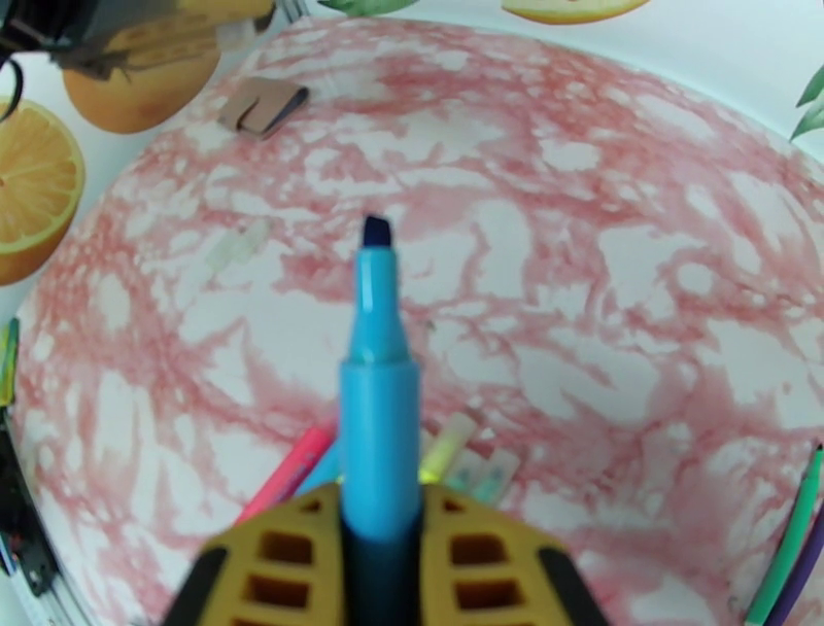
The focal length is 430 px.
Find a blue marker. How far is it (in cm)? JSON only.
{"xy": [381, 505], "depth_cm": 6.8}
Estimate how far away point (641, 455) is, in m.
0.187
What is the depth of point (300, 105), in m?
0.411
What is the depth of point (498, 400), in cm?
22.5
